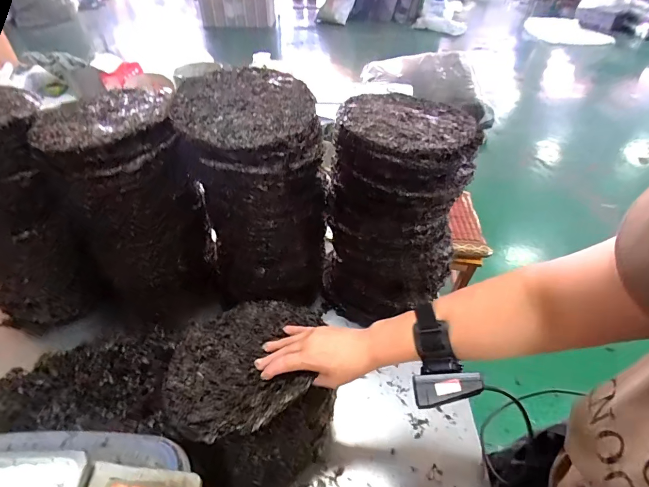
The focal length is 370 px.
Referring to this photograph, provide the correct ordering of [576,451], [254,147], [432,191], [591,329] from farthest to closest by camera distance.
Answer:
[432,191] > [254,147] > [591,329] > [576,451]

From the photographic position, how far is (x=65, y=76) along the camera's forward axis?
149.4 centimetres

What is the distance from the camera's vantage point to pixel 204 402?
16.12 inches

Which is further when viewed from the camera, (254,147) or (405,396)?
(405,396)

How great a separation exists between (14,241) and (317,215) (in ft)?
1.584

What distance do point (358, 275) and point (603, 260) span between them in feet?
1.278

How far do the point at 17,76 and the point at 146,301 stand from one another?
1.375m

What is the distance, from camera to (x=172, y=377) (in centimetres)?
44.5

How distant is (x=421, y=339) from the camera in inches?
14.94

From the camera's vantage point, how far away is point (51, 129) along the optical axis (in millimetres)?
521

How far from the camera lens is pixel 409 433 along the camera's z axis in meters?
0.568

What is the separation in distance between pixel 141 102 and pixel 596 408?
0.666 meters

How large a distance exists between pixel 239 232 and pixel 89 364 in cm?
31.5

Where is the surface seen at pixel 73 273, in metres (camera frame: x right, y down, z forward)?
(-0.454, 0.055, 0.662)

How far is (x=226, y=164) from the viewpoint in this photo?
0.471 meters

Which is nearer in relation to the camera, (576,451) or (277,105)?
(576,451)

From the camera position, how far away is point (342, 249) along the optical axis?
2.115 ft

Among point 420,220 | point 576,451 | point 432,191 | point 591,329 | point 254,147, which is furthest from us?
point 420,220

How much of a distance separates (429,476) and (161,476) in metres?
0.374

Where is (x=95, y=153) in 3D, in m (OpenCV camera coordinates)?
(-0.302, -0.119, 0.482)

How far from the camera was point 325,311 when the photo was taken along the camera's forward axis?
745 millimetres

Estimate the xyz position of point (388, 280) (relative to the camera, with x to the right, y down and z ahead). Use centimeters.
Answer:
(11.0, 6.3, 62.5)

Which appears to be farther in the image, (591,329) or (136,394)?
(136,394)
